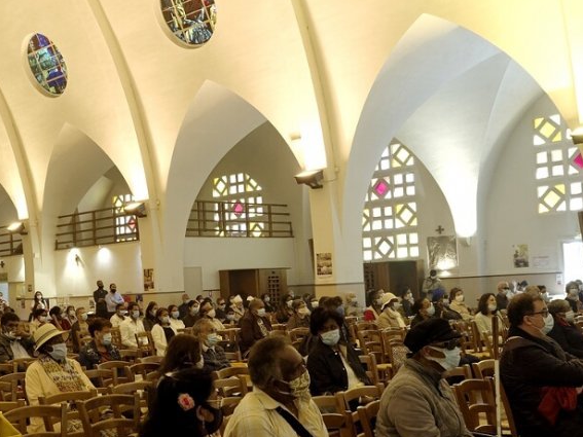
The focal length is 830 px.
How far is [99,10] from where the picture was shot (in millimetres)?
18010

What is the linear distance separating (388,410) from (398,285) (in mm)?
20463

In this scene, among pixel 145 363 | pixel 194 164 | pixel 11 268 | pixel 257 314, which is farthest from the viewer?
pixel 11 268

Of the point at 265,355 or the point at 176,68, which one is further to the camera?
the point at 176,68

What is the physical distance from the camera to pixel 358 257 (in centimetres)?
1731

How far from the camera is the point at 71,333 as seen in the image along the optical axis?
1172 cm

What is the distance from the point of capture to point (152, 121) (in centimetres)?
1894

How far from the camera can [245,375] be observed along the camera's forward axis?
6.09 metres

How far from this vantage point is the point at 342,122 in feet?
53.8

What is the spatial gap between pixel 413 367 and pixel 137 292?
17749 millimetres

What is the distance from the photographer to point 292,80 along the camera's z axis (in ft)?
54.1

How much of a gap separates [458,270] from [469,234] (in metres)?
1.04

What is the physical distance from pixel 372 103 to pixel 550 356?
39.1ft

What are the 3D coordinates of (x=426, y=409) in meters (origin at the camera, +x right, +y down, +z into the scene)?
(0.59, 0.85, 3.74)

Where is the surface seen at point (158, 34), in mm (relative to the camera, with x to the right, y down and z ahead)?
(-2840, -3923, 17745)

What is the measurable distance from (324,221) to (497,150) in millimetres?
7495

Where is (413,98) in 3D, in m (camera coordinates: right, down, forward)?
(2.36, -2.35, 16.93)

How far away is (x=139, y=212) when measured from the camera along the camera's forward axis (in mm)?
19372

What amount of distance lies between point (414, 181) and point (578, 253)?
4687 mm

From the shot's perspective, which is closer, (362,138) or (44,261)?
(362,138)

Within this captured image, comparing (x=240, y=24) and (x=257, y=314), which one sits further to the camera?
(x=240, y=24)

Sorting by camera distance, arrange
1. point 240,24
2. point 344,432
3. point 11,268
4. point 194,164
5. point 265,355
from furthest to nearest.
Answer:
point 11,268, point 194,164, point 240,24, point 344,432, point 265,355

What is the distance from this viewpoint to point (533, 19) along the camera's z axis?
534 inches
